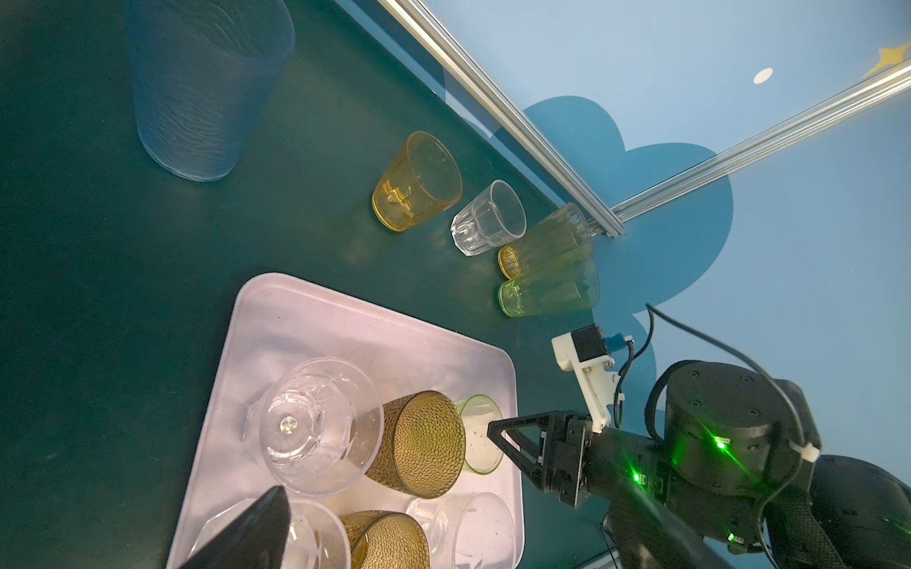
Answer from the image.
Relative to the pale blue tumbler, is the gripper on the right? Yep.
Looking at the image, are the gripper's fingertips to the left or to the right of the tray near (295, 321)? right
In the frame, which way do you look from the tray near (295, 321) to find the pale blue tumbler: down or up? up
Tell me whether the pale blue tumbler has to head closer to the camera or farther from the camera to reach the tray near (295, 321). farther
